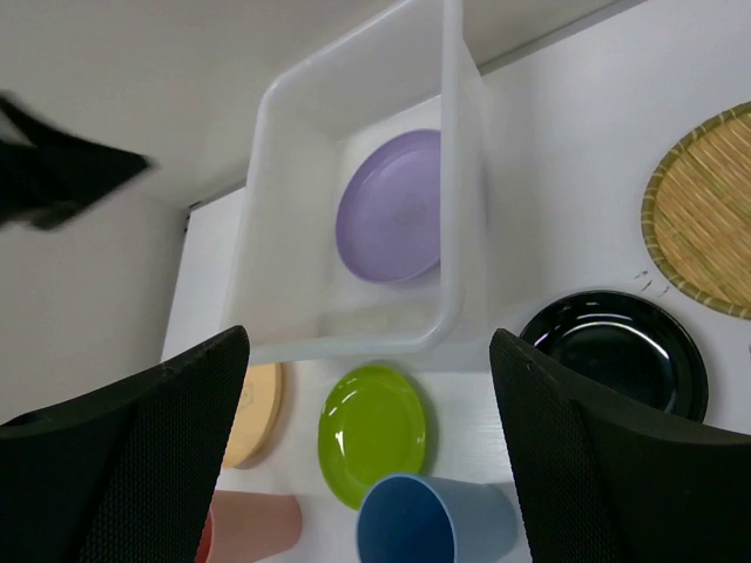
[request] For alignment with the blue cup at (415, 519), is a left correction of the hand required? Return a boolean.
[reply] false
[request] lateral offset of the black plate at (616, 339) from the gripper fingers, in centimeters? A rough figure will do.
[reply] 19 centimeters to the right
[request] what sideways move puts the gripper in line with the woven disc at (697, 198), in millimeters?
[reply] 255 millimeters to the right
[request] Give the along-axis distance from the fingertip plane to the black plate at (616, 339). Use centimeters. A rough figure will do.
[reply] 12 centimeters
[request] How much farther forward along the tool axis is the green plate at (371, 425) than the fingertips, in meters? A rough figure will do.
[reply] 0.12 meters
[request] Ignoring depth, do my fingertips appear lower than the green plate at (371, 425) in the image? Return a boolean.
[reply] false
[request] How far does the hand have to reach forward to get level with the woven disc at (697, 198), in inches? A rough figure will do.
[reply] 8 inches
